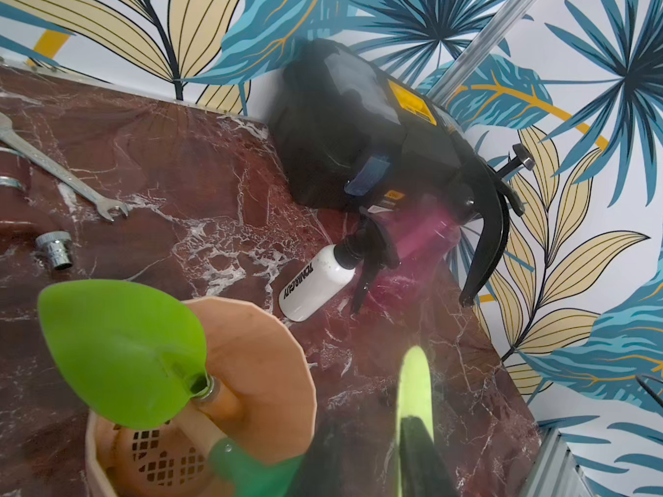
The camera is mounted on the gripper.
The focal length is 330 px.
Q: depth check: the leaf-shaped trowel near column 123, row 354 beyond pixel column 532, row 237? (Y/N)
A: N
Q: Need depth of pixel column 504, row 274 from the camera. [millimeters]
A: 719mm
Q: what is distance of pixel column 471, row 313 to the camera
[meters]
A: 0.705m
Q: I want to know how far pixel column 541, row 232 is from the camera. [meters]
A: 0.654m
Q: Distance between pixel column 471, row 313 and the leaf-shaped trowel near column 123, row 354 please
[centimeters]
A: 66.8cm
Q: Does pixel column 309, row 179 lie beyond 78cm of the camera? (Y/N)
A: N
